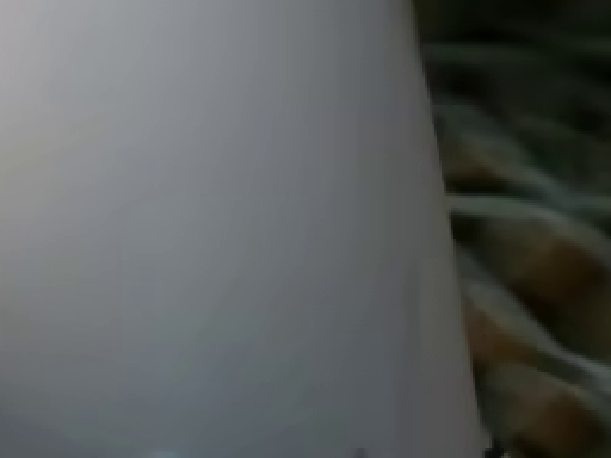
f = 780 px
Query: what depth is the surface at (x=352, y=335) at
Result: 0.078 metres
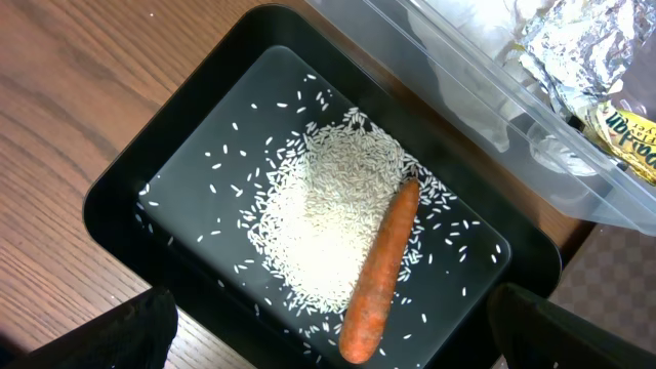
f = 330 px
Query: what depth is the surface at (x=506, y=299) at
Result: 0.089 metres
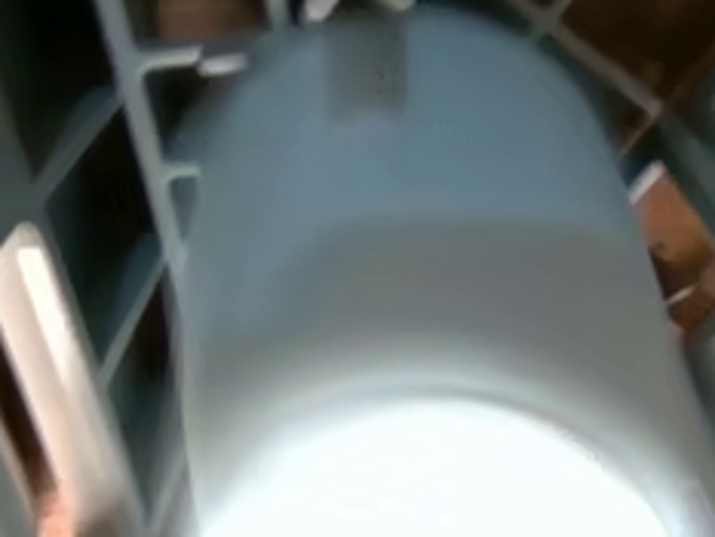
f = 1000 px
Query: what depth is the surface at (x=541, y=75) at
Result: 0.154 metres
